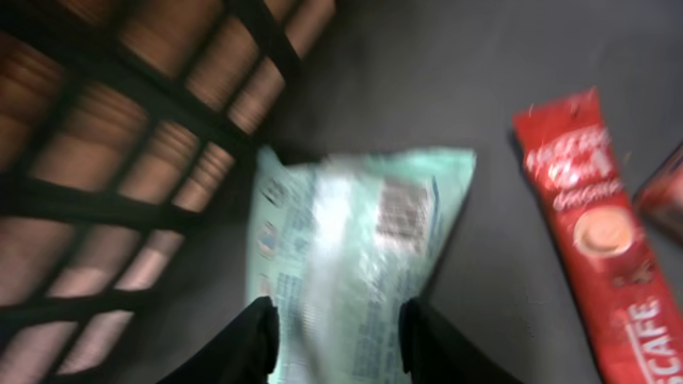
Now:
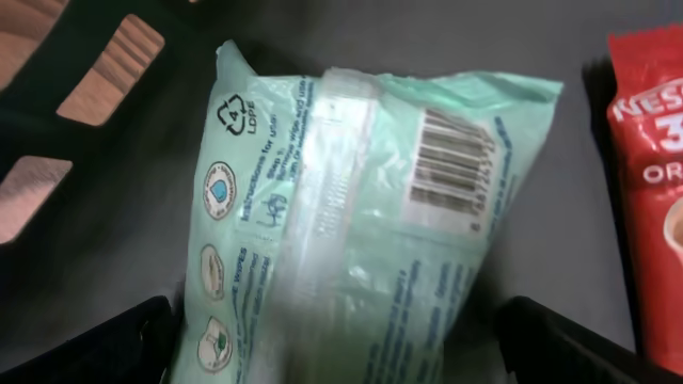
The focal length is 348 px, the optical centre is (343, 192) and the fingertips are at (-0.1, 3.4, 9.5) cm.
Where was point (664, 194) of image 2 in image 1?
[567, 215]
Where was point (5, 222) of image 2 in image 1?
[146, 275]
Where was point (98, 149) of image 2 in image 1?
[194, 224]
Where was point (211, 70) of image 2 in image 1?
[254, 163]
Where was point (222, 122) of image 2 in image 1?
[265, 196]
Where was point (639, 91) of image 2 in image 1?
[539, 148]
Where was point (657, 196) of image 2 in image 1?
[565, 218]
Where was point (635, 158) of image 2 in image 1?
[546, 193]
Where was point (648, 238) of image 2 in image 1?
[566, 248]
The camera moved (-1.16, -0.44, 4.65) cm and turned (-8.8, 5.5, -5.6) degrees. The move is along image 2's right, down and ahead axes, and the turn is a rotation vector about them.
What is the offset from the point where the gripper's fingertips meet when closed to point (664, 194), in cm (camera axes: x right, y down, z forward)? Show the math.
In image 1: (567, 215)
Lens distortion: small
With the camera's turn undone = (567, 215) rotated by (8.8, -5.5, 5.6) degrees = (521, 181)
Parallax in x = 521 − 664 = -143 px
Pixels from centre = 521 − 343 = 178 px
Depth = (focal length × move right − pixels from centre × move ahead) ÷ parallax = (348 × (-1.16) − 178 × 4.65) ÷ (-143) = (-403.68 − 827.7) ÷ (-143) = -1231.38 ÷ (-143) = 8.6 cm
Right of the camera ≈ 8.1 cm
Down from the camera ≈ 0.1 cm
Offset = (right, down, depth) − fingertips = (8.1, 0.1, 8.6) − (-0.1, 3.4, 9.5) = (8.2, -3.3, -0.9) cm
Would closing now pinch that exact spot? no
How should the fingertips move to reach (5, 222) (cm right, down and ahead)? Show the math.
In image 1: (146, 275)
Lens distortion: small
With the camera's turn undone = (146, 275) rotated by (8.8, -5.5, 5.6) degrees = (99, 202)
Parallax in x = 99 − 5 = 94 px
Pixels from centre = 99 − 343 = -244 px
Depth = (focal length × move right − pixels from centre × move ahead) ÷ parallax = (348 × (-1.16) − (-244) × 4.65) ÷ 94 = (-403.68 − (-1134.6)) ÷ 94 = 730.92 ÷ 94 = 7.8 cm
Right of the camera = (x − centre x) × depth ÷ focal length = (5 − 343) × 7.8 ÷ 348 = -7.6 cm
Down from the camera = (y − centre y) × depth ÷ focal length = (222 − 192) × 7.8 ÷ 348 = 0.7 cm
Offset = (right, down, depth) − fingertips = (-7.6, 0.7, 7.8) − (-0.1, 3.4, 9.5) = (-7.5, -2.7, -1.7) cm
Would closing now pinch that exact spot? no
